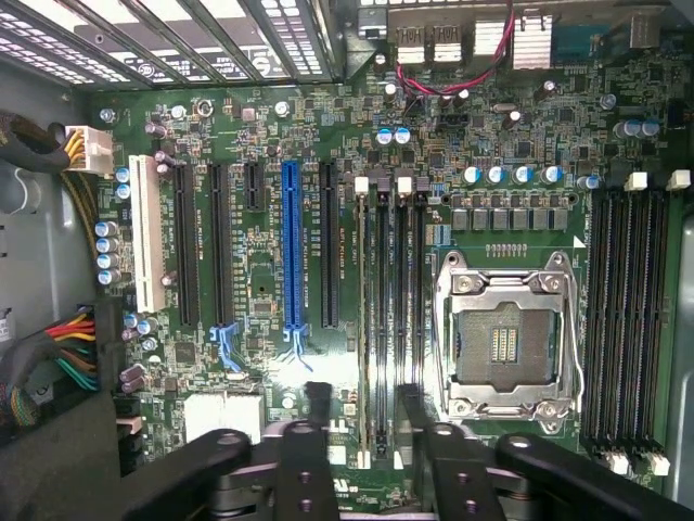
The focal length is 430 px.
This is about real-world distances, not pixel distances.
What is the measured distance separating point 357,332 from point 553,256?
115 mm

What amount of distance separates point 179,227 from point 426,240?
0.453ft

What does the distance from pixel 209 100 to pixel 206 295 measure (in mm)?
110

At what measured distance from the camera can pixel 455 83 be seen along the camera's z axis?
0.22 metres

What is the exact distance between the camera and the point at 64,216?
23.2cm

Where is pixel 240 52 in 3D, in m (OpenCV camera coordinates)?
(-0.048, -0.096, 0.191)

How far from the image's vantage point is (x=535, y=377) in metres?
0.23

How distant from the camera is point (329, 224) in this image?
0.755ft

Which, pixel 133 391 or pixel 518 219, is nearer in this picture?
pixel 518 219

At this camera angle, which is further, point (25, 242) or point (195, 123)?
point (195, 123)

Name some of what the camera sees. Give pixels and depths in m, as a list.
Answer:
- ram (362,326): 0.240 m
- processor socket (508,332): 0.234 m

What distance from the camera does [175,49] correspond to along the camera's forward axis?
0.19 metres

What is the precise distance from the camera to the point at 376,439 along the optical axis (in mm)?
245

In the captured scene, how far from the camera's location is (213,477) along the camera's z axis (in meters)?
0.09

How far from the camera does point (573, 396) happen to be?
23.5 centimetres

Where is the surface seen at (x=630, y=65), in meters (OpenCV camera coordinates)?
(0.147, -0.103, 0.218)

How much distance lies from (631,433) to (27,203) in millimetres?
333

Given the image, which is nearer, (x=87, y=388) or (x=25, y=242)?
(x=25, y=242)
